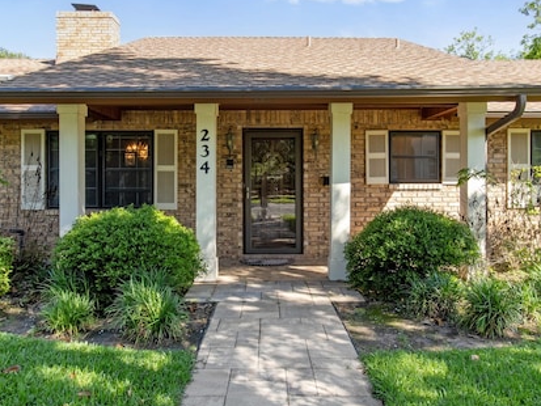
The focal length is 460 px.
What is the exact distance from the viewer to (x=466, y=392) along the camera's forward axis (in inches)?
117

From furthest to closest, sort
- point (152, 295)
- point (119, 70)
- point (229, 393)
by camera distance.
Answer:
point (119, 70) → point (152, 295) → point (229, 393)

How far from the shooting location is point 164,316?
13.9 ft

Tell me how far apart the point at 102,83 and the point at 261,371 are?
15.2 ft

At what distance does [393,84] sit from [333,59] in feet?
7.14

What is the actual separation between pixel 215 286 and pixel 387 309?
7.87 feet

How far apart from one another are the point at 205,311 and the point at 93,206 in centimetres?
413

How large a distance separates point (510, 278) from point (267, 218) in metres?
4.07

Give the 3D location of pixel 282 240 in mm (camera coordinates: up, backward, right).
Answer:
(-689, -8491, 218)

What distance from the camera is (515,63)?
35.6 ft

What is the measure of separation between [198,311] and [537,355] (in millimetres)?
3335

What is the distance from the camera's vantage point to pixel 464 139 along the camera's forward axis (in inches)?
259

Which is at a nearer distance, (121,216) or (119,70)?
(121,216)

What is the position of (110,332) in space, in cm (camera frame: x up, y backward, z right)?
(-126, -448, -156)

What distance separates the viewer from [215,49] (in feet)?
29.9

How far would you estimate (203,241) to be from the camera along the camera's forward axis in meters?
6.69

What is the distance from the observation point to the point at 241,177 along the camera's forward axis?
839 cm

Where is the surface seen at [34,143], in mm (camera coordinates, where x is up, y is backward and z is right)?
(1069, -8278, -4229)

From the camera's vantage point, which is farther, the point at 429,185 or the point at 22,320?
the point at 429,185

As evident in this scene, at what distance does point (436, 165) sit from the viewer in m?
8.48

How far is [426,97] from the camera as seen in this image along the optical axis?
6.13 metres

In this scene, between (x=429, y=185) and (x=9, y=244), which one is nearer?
(x=9, y=244)

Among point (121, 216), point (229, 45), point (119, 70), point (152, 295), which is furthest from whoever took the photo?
point (229, 45)
